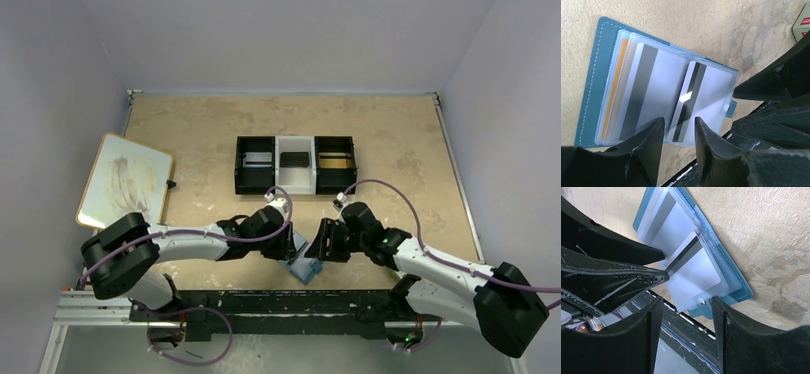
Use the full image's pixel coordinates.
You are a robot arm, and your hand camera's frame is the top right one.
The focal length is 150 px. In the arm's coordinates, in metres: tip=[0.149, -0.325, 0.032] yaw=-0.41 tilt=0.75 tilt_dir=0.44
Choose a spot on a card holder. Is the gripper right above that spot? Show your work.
Card holder: at (591, 81)
Where the gripper would land: (676, 118)
Error right in the image ≈ -0.068 m
Error up in the image ≈ 0.043 m
Image right, in the arm's axes = (cos(yaw), sin(yaw)) = (cos(-0.41), sin(-0.41)) = (0.917, -0.399)
Image up, in the arm's axes = (-sin(yaw), cos(yaw)) = (0.399, 0.917)
Move = error right × image right + error up × image up = -0.068 × (0.917, -0.399) + 0.043 × (0.399, 0.917) = (-0.045, 0.067) m
Goal = tip + move = (0.149, -0.325) + (-0.045, 0.067) = (0.104, -0.258) m
Distance to move = √((-0.045)² + 0.067²) = 0.081 m
Lined up (within 0.02 m)? 0.081 ≥ 0.02, so no
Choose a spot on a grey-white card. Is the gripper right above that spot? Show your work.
Grey-white card: at (648, 90)
Where the gripper would land: (676, 118)
Error right in the image ≈ -0.025 m
Error up in the image ≈ 0.033 m
Image right, in the arm's axes = (cos(yaw), sin(yaw)) = (cos(-0.41), sin(-0.41)) = (0.917, -0.399)
Image up, in the arm's axes = (-sin(yaw), cos(yaw)) = (0.399, 0.917)
Move = error right × image right + error up × image up = -0.025 × (0.917, -0.399) + 0.033 × (0.399, 0.917) = (-0.010, 0.040) m
Goal = tip + move = (0.149, -0.325) + (-0.010, 0.040) = (0.139, -0.285) m
Distance to move = √((-0.010)² + 0.040²) = 0.041 m
Lined up (within 0.02 m)? 0.041 ≥ 0.02, so no
